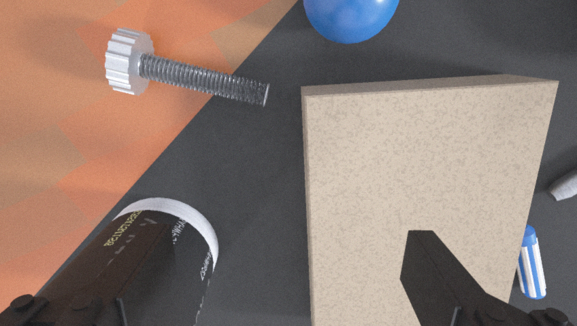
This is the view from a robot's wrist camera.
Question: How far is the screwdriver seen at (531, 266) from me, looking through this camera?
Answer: 19.1 centimetres

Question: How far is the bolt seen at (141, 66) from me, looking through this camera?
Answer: 14.4 centimetres

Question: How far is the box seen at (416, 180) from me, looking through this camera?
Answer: 14.6 centimetres

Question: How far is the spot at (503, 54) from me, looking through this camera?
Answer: 16.1 centimetres

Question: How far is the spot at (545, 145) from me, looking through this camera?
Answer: 17.8 centimetres

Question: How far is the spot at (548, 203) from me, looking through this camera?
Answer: 19.0 centimetres

